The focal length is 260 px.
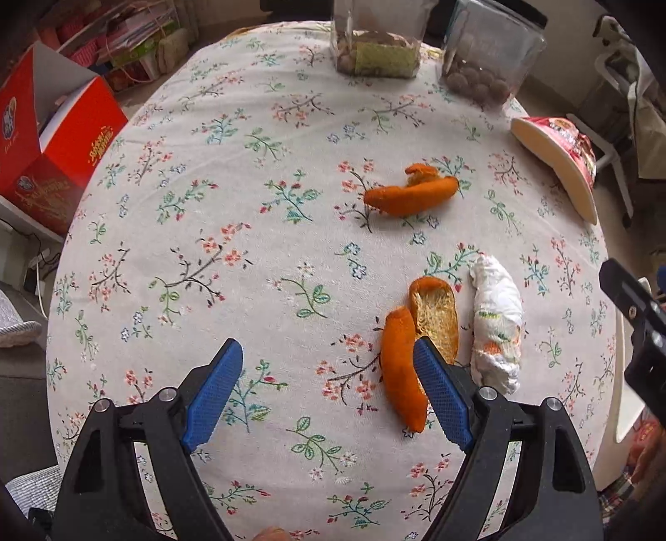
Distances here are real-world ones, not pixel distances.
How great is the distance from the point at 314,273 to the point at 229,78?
9.75 inches

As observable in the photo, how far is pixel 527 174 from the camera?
0.184 m

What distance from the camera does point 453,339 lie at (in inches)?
5.29

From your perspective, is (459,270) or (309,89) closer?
(459,270)

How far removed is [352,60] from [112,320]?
318mm

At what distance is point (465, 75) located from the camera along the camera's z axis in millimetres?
187

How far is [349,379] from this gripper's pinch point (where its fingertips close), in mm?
28

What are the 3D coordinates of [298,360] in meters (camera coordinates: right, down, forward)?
(-0.017, 0.048, 0.139)

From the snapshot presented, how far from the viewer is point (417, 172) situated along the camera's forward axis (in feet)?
0.506

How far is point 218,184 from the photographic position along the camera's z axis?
0.168 metres

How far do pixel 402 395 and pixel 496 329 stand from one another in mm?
64

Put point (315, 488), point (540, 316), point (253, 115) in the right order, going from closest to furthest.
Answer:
point (315, 488) → point (540, 316) → point (253, 115)

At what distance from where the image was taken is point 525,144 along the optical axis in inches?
7.32

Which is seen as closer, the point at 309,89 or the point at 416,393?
the point at 416,393

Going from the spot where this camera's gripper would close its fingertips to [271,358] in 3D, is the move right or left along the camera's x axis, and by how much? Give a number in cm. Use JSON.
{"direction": "left", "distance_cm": 3.2}

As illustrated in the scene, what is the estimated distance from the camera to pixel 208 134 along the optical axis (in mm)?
184

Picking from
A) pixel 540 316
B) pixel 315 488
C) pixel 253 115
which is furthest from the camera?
pixel 253 115

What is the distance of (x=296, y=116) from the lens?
7.40 inches

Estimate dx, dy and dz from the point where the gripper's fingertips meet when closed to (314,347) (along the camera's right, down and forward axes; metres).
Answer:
(-0.007, 0.006, 0.011)

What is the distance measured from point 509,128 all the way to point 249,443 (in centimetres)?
37.2

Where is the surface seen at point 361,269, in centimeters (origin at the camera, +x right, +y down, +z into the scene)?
(2.0, -0.4, 15.4)

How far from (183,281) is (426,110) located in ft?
0.826

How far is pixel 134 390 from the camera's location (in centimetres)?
12.6

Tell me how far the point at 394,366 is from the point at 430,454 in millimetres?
70

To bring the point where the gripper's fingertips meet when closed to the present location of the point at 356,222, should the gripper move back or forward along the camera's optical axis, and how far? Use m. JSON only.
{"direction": "forward", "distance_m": 0.032}

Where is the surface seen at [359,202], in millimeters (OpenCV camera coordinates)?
(21, -49, 167)
